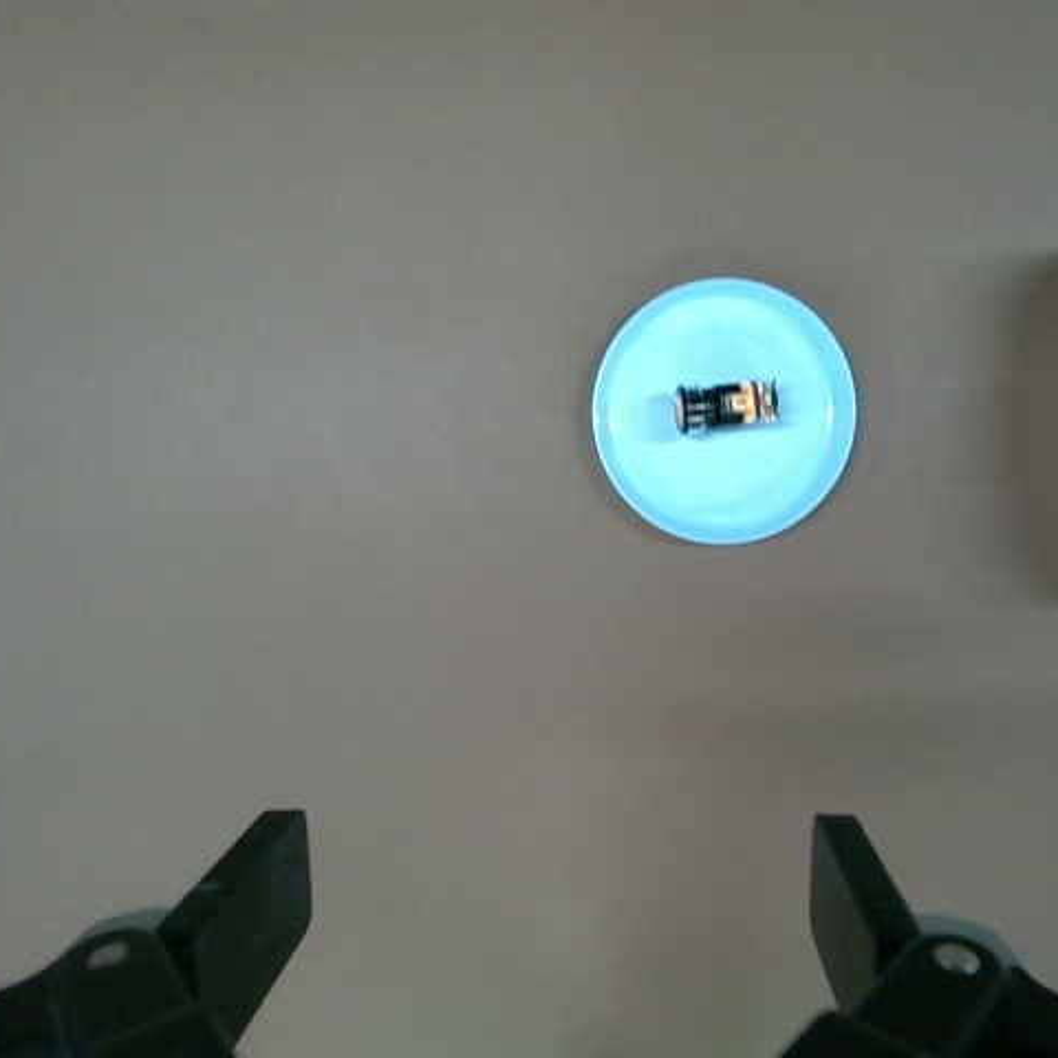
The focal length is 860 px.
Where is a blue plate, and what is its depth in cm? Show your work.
Pixel: (721, 486)
Edges: (725, 278), (725, 543)
Apparent span = 543 - 278 = 265 px
Actual span ~ 18.6 cm
Depth = focal length * actual span / apparent span = 860 * 18.6 / 265 = 60.4 cm
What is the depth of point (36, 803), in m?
0.648
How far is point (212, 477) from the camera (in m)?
0.630
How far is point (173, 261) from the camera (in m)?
0.622
